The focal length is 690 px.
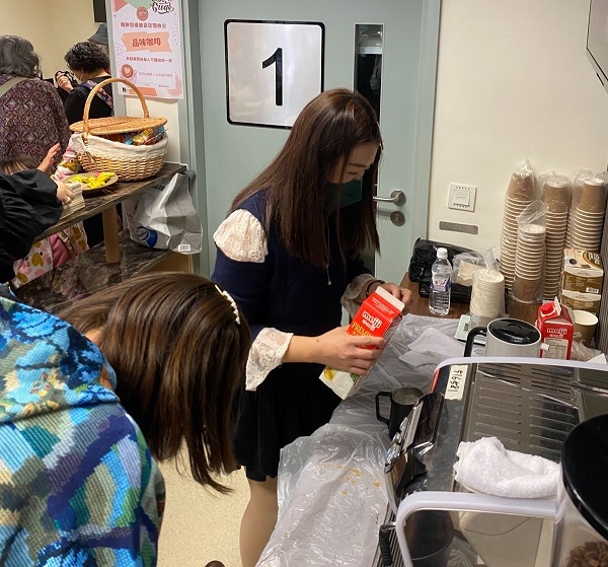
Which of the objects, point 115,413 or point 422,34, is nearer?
point 115,413

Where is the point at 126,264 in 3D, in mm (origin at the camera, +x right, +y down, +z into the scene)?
(-749, -81, 2887)

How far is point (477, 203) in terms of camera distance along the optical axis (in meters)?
2.28

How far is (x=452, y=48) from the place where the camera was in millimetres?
2154

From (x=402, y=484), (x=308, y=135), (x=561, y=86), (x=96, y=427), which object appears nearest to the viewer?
(x=96, y=427)

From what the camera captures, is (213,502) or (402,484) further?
(213,502)

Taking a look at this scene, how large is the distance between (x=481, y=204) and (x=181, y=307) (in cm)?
161

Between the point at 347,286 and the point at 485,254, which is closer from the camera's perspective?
the point at 347,286

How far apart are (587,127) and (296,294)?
3.68ft

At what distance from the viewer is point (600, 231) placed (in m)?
1.95

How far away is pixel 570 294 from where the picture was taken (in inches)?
70.0

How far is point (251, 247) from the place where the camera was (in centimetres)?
145

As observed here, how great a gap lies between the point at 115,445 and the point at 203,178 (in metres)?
2.29

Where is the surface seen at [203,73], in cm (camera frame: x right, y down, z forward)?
(-40, -84, 274)

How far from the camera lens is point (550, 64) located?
2055 mm

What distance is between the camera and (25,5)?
500 cm

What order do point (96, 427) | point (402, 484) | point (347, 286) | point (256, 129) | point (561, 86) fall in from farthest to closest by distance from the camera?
point (256, 129)
point (561, 86)
point (347, 286)
point (402, 484)
point (96, 427)

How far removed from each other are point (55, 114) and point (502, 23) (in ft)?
6.73

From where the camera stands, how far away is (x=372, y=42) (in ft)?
7.99

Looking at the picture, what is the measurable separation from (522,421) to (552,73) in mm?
1453

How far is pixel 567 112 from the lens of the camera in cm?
207

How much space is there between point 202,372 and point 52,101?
8.69ft

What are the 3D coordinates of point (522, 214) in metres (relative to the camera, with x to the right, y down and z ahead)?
(0.67, -0.21, 2.09)
